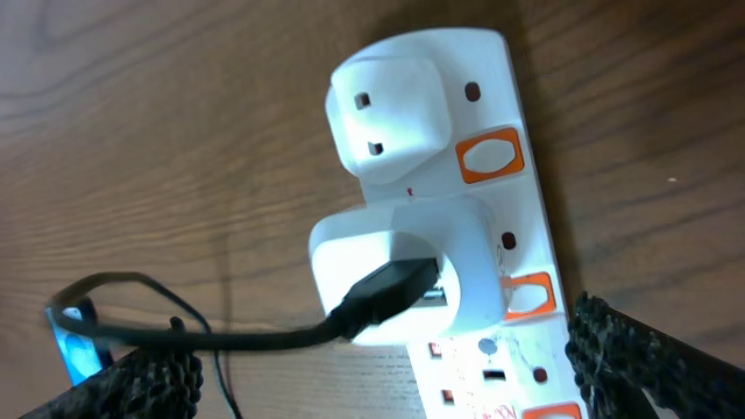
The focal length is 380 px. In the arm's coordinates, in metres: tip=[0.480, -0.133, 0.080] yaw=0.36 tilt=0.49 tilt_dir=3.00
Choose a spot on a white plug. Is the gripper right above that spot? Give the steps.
White plug: at (391, 126)
Where the gripper would land: (406, 301)
Error right in the image ≈ -0.017 m
Error up in the image ≈ 0.054 m
Image right, in the arm's axes = (cos(yaw), sin(yaw)) = (cos(0.36), sin(0.36)) = (0.936, 0.352)
Image up, in the arm's axes = (-sin(yaw), cos(yaw)) = (-0.352, 0.936)
Move = error right × image right + error up × image up = -0.017 × (0.936, 0.352) + 0.054 × (-0.352, 0.936) = (-0.035, 0.045) m
New position = tip + move = (0.480, -0.133) + (-0.035, 0.045) = (0.445, -0.088) m
Length of the move = √((-0.035)² + 0.045²) = 0.057 m
Lined up (within 0.02 m)? 0.057 ≥ 0.02, so no
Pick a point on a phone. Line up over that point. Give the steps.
Phone: at (86, 356)
Where the gripper would land: (406, 301)
Error right in the image ≈ -0.337 m
Error up in the image ≈ -0.153 m
Image right, in the arm's axes = (cos(yaw), sin(yaw)) = (cos(0.36), sin(0.36)) = (0.936, 0.352)
Image up, in the arm's axes = (-sin(yaw), cos(yaw)) = (-0.352, 0.936)
Move = error right × image right + error up × image up = -0.337 × (0.936, 0.352) + (-0.153) × (-0.352, 0.936) = (-0.262, -0.262) m
New position = tip + move = (0.480, -0.133) + (-0.262, -0.262) = (0.218, -0.395) m
Length of the move = √((-0.262)² + (-0.262)²) = 0.371 m
Lined up already (within 0.02 m)? 0.371 ≥ 0.02, so no
